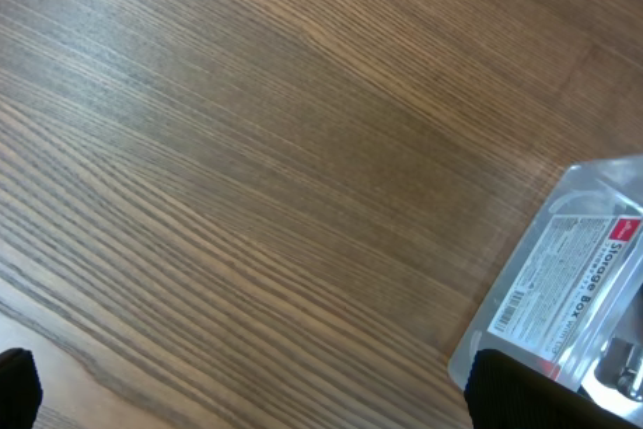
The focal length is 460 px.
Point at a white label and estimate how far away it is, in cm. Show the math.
Location: (582, 243)
Edges: (518, 345), (599, 216)
Apparent span = √((599 - 518)² + (345 - 216)²) = 152 px
Actual span ≈ 8.0 cm
Depth = focal length × actual span / apparent span = 460 × 8.0 / 152 = 24.2 cm
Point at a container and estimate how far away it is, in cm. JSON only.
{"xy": [562, 311], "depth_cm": 22.3}
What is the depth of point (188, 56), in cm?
27.0
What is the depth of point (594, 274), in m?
0.217
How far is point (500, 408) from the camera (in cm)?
8.3
